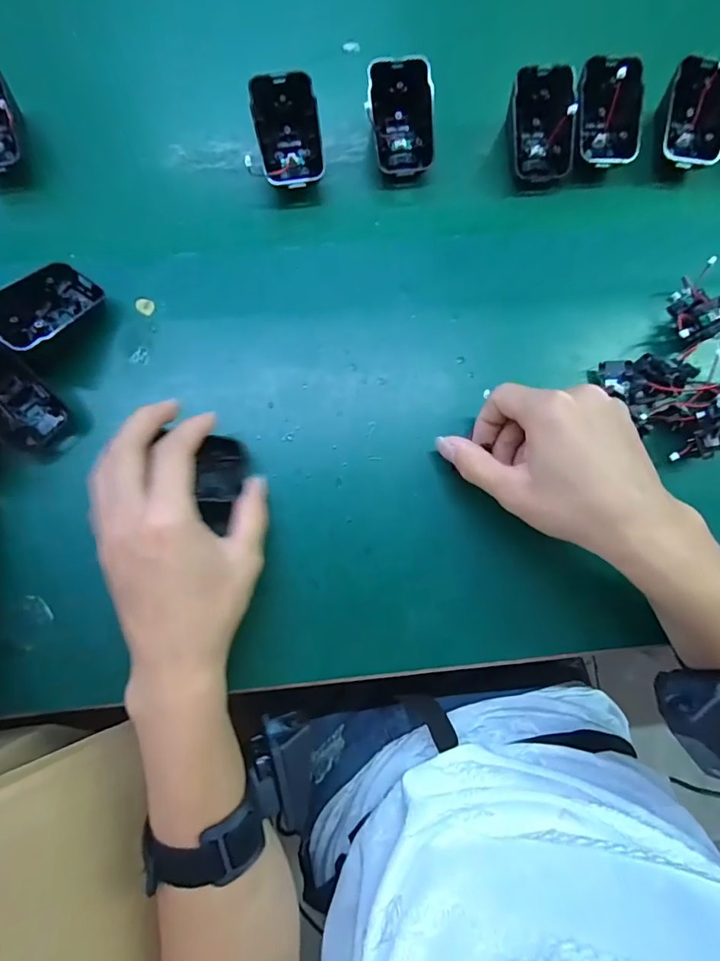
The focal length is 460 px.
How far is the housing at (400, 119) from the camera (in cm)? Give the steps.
Endpoints: (400, 57), (400, 181)
Actual size ≈ 9.0 cm
Apparent size = 181 − 57 = 124 px
Distance from the camera = focal length × actual size / apparent size = 460 × 9.0 / 124 = 33.4 cm
